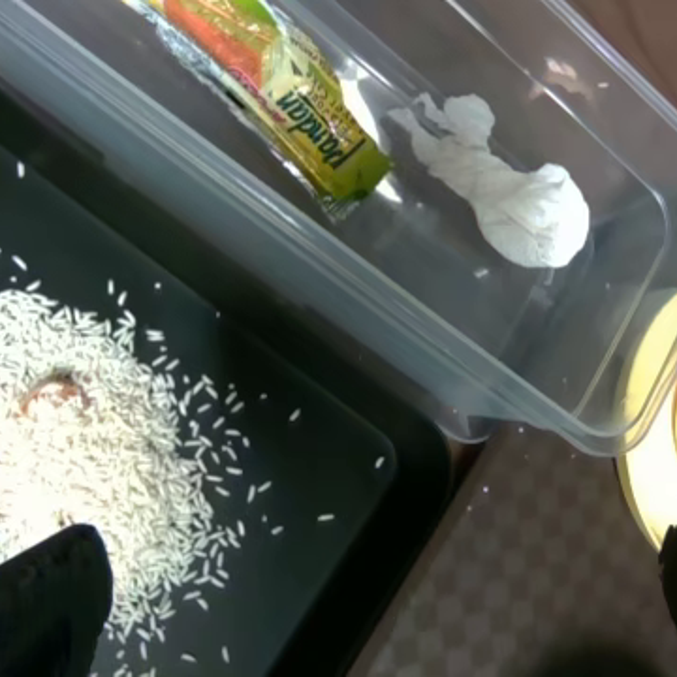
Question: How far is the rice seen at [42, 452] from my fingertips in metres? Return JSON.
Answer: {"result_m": 0.193}

